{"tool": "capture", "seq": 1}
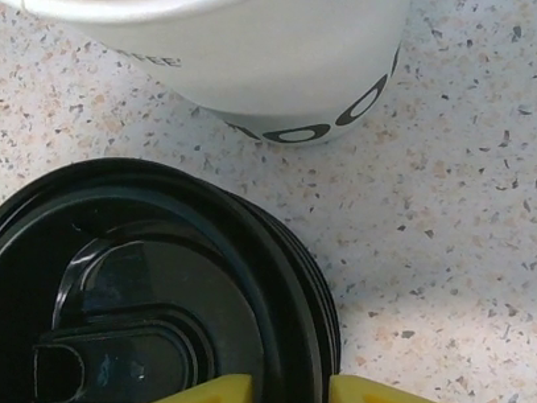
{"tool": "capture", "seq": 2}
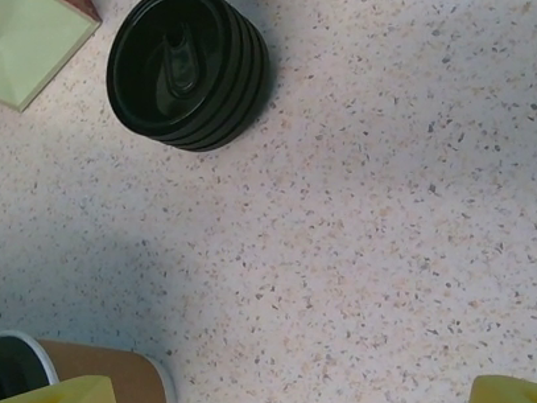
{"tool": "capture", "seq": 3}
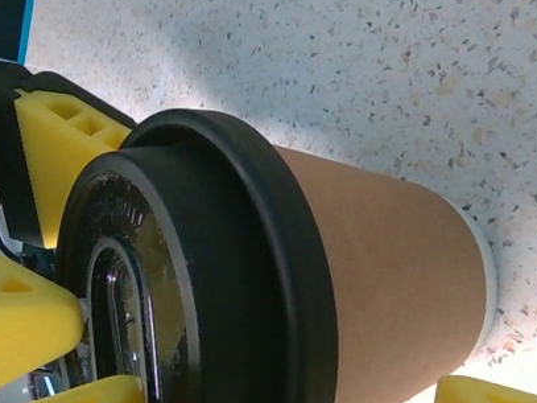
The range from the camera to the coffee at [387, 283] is 0.099 m.
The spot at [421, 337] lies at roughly 0.111 m from the camera.
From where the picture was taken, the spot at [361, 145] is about 0.194 m away.
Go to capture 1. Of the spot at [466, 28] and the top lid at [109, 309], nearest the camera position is the top lid at [109, 309].
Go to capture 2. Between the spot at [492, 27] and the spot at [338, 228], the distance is 0.127 m.
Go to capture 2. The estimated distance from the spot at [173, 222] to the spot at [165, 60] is 0.100 m.
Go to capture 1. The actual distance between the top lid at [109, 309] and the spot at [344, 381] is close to 0.067 m.
